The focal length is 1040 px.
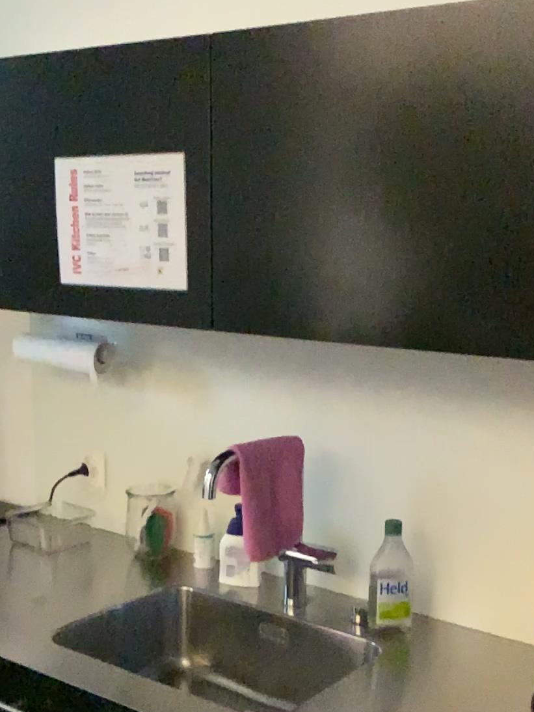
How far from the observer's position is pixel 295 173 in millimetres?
1547

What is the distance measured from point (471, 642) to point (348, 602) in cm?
24

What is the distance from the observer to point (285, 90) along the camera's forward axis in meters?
1.54

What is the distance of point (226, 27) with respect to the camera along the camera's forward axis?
2.01 metres

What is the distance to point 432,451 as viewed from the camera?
1854 mm

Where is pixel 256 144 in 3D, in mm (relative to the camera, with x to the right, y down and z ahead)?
(-16, -315, 1586)

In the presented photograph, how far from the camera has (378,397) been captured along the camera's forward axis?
191cm

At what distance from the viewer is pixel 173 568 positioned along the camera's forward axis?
2151 mm

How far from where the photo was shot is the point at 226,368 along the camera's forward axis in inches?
83.4

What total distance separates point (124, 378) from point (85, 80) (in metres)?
0.72

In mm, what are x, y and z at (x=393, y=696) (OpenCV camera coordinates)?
(199, 537, 1606)

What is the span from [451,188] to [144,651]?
1088mm

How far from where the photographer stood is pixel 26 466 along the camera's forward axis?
2526 millimetres

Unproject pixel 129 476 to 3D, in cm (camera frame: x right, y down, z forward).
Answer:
(-31, 27, 231)

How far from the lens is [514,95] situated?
1325 millimetres

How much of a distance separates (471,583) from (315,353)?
1.69ft
